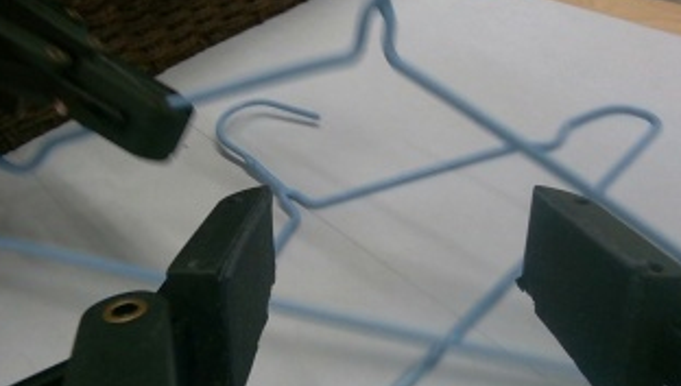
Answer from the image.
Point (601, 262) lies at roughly 3.0 in from the camera.
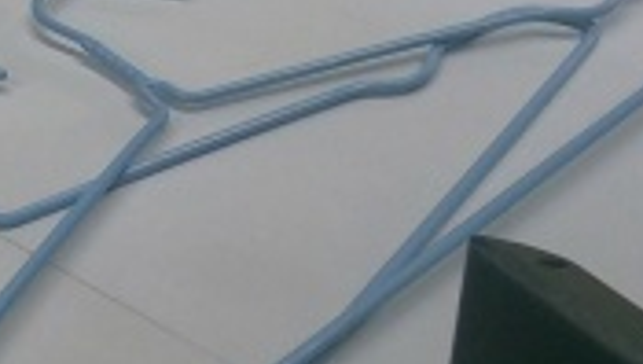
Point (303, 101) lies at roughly 10.9 in from the camera.
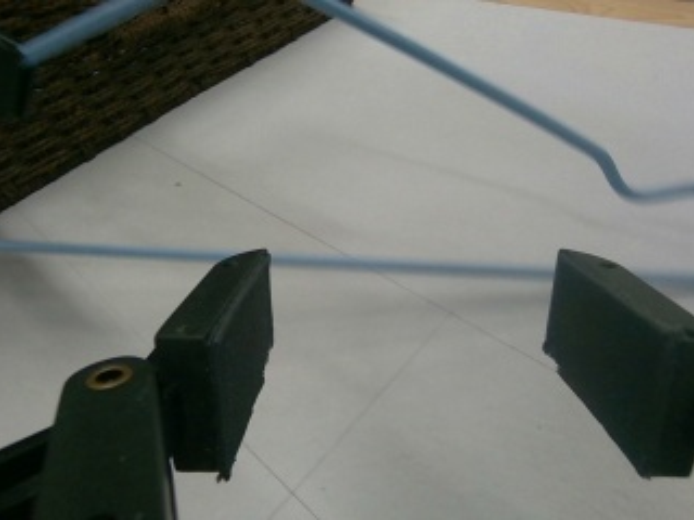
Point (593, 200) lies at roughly 8.9 in from the camera.
